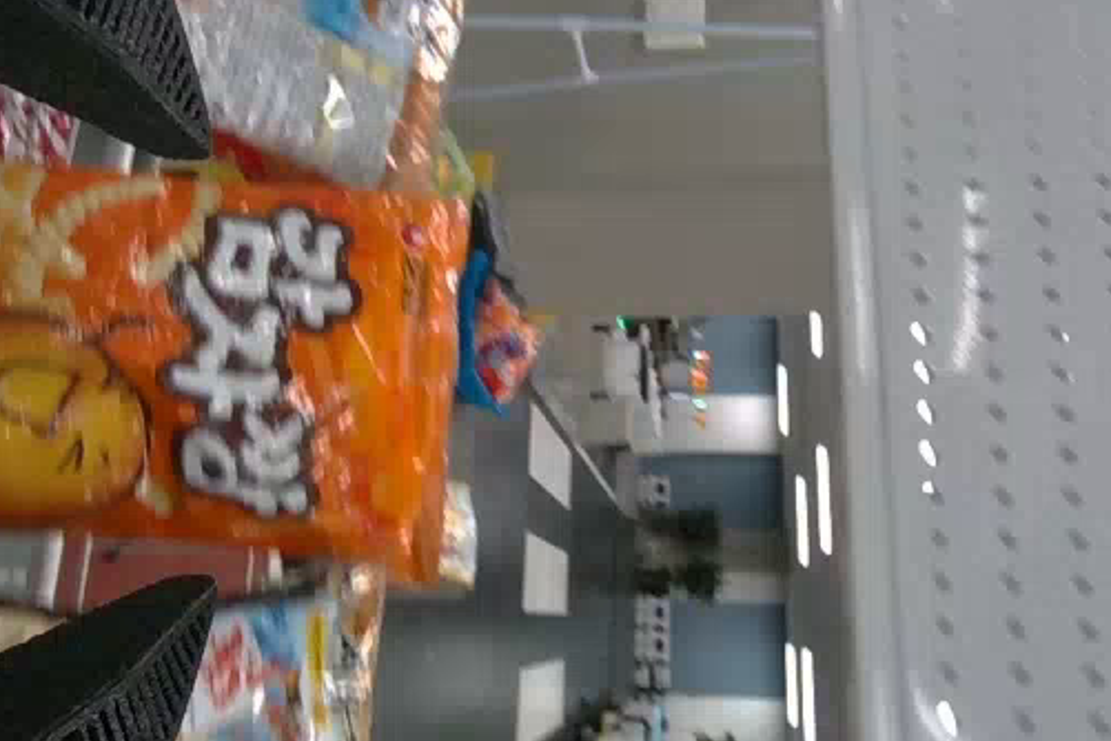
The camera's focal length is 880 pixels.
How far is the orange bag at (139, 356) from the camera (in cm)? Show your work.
Real span: about 13.2 cm
Endpoints: (123, 536), (156, 178)
Span in pixels = sqrt((156 - 123)^2 + (536 - 178)^2) = 360 px
Distance = focal length * real span / span in pixels = 880 * 13.2 / 360 = 32.3 cm
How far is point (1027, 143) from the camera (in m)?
0.36
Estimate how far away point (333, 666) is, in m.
0.31
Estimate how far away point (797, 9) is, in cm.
172.4
